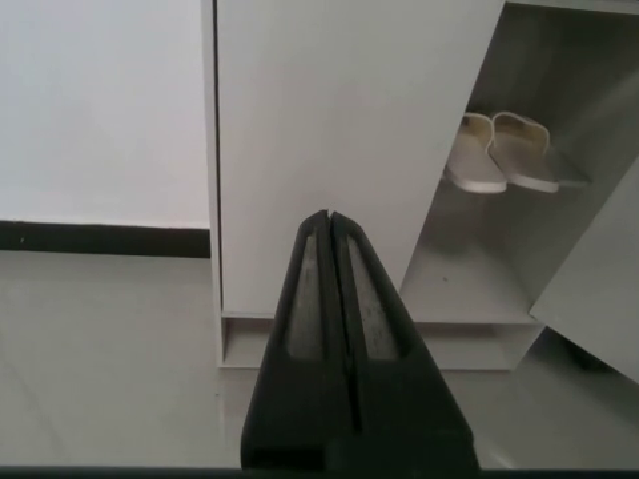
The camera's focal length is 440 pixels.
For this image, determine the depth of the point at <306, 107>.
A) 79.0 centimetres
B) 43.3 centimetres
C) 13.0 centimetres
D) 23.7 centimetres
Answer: B)
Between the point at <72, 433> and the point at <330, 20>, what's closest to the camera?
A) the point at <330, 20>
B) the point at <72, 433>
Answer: A)
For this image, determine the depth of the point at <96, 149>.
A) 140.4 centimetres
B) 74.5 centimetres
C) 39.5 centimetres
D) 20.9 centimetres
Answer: B)
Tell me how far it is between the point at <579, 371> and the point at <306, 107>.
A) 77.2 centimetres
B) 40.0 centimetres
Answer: A)
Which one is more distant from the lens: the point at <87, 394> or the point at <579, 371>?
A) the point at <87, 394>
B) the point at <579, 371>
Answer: B)
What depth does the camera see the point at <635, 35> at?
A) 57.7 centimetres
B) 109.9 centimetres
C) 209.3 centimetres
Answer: A)
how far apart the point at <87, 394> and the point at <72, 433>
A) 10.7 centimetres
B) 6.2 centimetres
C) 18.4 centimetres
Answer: B)
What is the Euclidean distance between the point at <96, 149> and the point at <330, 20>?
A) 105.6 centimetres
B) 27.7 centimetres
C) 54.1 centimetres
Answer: C)
